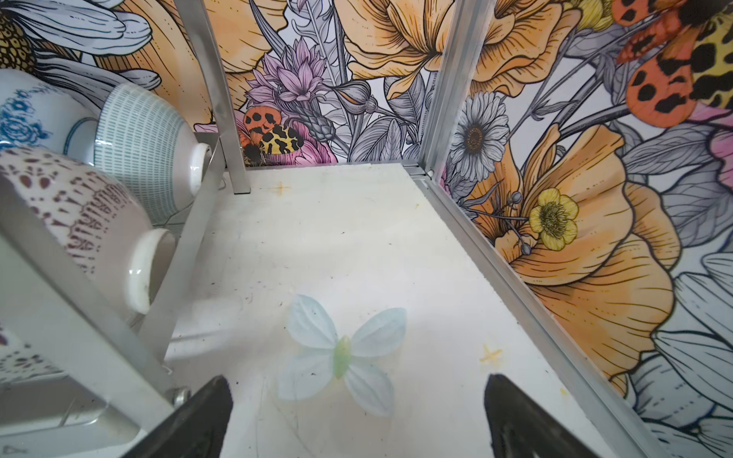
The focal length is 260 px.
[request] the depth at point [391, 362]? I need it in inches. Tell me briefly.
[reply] 7.9 inches from the camera.
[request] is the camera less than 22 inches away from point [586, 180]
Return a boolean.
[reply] True
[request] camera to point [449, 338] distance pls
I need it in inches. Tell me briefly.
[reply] Close to 8.8 inches.
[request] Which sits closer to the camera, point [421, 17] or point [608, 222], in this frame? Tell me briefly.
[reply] Pretty sure it's point [608, 222].
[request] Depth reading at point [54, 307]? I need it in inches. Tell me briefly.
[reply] Its depth is about 2.7 inches.
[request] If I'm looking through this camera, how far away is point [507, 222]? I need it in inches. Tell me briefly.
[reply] Estimated at 14.4 inches.
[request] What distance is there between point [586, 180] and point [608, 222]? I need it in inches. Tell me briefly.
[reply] approx 1.7 inches
